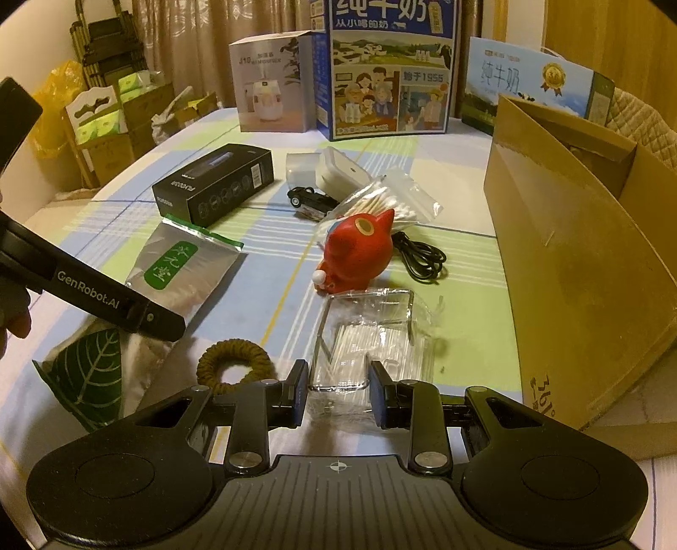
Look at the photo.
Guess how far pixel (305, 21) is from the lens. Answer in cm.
102.9 cm

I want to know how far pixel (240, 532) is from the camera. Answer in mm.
38 mm

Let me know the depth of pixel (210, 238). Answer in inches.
9.5 in

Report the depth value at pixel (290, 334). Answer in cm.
21.0 cm

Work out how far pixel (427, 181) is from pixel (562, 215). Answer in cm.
24.7 cm

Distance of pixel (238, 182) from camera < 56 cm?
yes

